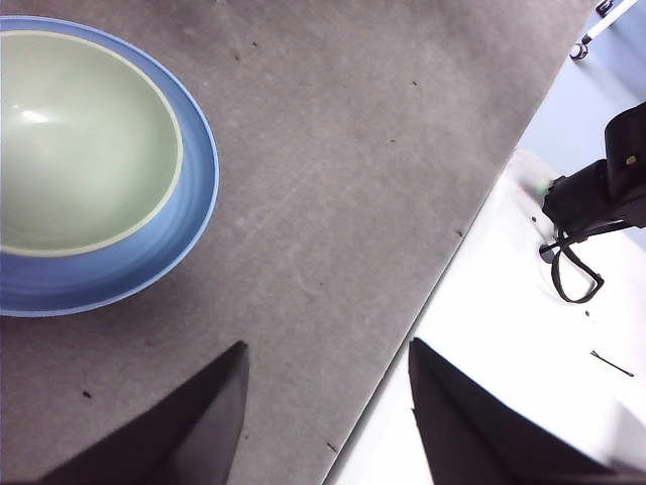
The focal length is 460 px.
Does the spot at x=365, y=17 lie farther from the camera than the spot at x=162, y=440? Yes
Estimate the distance from the camera to the spot at x=617, y=173. Tell me briefly. Roughly 40.0cm.
camera distance: the spot at x=46, y=132 less than the spot at x=493, y=126? Yes
What distance separates the spot at x=369, y=81 from the camera? Tell me briefly. Close to 44.5cm.
I'd like to know the distance between the spot at x=162, y=440 and the spot at x=617, y=415. Tell me briefly. Just about 48.5cm.
how far between the spot at x=369, y=81 and the spot at x=493, y=126
Answer in a sentence. They're about 15.2cm apart.
Compute the depth of the spot at x=617, y=415 in camera coordinates. Answer in a sentence. That's 43.5cm.
